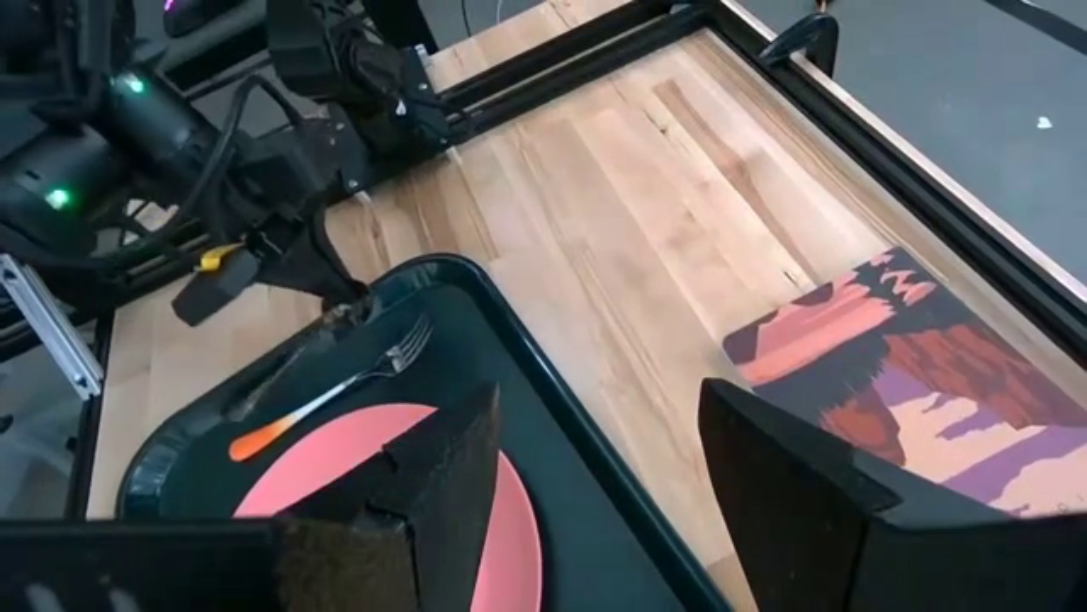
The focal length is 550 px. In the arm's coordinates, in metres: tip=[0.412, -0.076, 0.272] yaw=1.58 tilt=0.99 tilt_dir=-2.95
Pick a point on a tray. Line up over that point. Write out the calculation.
Tray: at (620, 566)
Spot straight below the gripper: (691, 589)
Error right in the picture: about -0.043 m
Error up in the picture: about 0.015 m
Picture right, in the arm's axes = (cos(yaw), sin(yaw)) = (cos(1.58), sin(1.58)) = (-0.009, 1.000)
Picture up, in the arm's axes = (-sin(yaw), cos(yaw)) = (-1.000, -0.009)
Move = error right * picture right + error up * picture up = -0.043 * (-0.009, 1.000) + 0.015 * (-1.000, -0.009) = (-0.015, -0.043) m
Target = tip + move = (0.412, -0.076) + (-0.015, -0.043) = (0.397, -0.119) m
Length of the move = sqrt((-0.015)^2 + (-0.043)^2) = 0.046 m
Already lined up (within 0.02 m)? 0.046 >= 0.02, so no
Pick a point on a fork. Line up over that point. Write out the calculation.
Fork: at (398, 357)
Spot straight below the gripper: (691, 589)
Error right in the picture: about -0.221 m
Error up in the picture: about 0.184 m
Picture right, in the arm's axes = (cos(yaw), sin(yaw)) = (cos(1.58), sin(1.58)) = (-0.009, 1.000)
Picture up, in the arm's axes = (-sin(yaw), cos(yaw)) = (-1.000, -0.009)
Move = error right * picture right + error up * picture up = -0.221 * (-0.009, 1.000) + 0.184 * (-1.000, -0.009) = (-0.182, -0.223) m
Target = tip + move = (0.412, -0.076) + (-0.182, -0.223) = (0.230, -0.299) m
Length of the move = sqrt((-0.182)^2 + (-0.223)^2) = 0.288 m
Already lined up (within 0.02 m)? 0.288 >= 0.02, so no
